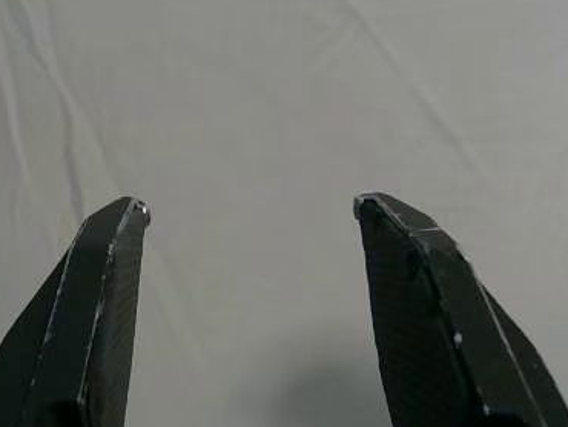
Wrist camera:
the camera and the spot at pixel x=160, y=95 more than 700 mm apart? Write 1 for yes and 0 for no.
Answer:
0
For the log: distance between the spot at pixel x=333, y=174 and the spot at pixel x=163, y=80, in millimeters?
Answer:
163 mm or so.
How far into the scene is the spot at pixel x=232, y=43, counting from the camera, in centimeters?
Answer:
Close to 51.5 cm.
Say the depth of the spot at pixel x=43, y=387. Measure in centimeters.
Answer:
It's roughly 6.8 cm from the lens.
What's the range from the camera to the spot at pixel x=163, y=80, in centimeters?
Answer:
Roughly 50.5 cm.
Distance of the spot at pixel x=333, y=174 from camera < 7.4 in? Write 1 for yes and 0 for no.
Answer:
0
